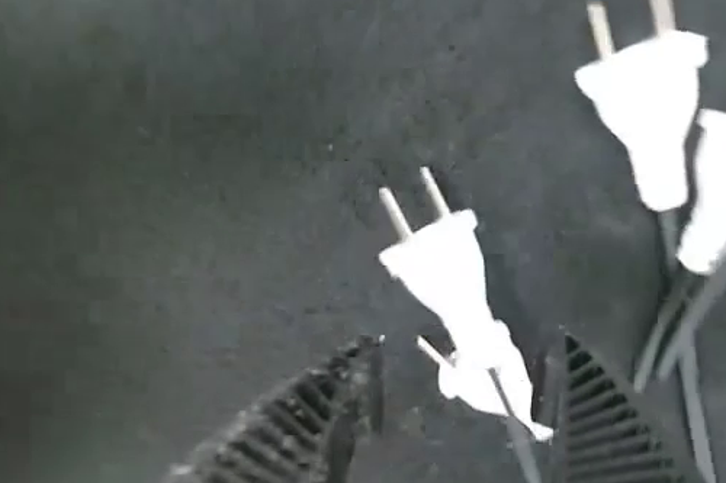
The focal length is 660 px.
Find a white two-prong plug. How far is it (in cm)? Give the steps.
Position in the image: (643, 87)
Edge pixels: (604, 121), (701, 67)
Span in the image = √((701 − 604)² + (121 − 67)²) = 111 px
Actual span ≈ 2.4 cm
Depth = focal length × actual span / span in the image = 660 × 2.4 / 111 = 14.3 cm
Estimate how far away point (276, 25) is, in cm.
15.1
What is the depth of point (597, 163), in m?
0.163
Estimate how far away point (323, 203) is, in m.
0.170
